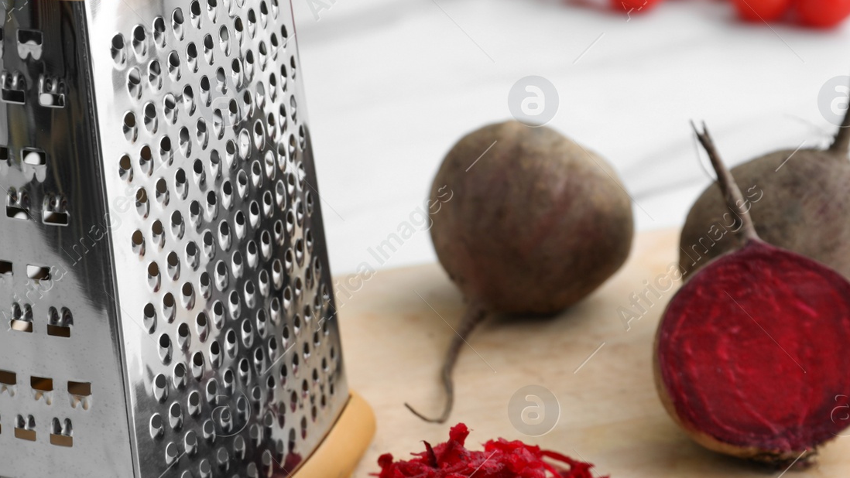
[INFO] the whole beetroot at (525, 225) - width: 61 mm.
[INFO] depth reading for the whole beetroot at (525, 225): 595 mm.
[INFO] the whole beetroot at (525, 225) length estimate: 95 mm.
